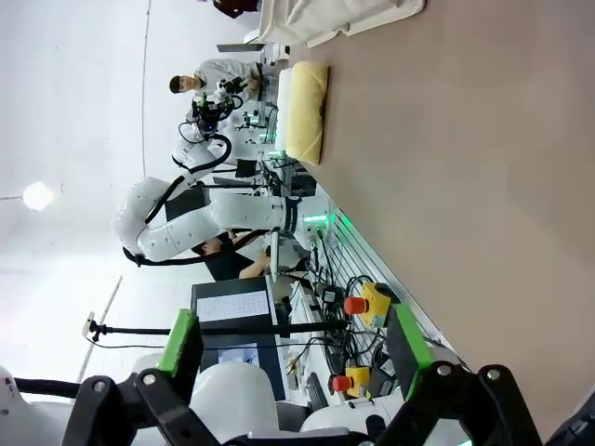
Depth estimate for pixel (270,295), please. Tell me briefly.
Roughly 1.44 meters from the viewpoint.

Between pixel (165,23) and pixel (319,150), which is at greater depth? Tell me briefly.
I think pixel (165,23).

Which is further off, pixel (145,137) or pixel (19,313)? Tell me briefly.
Farther: pixel (145,137)

i need the depth for pixel (109,122)
Tell me briefly.
Close to 4.85 meters.

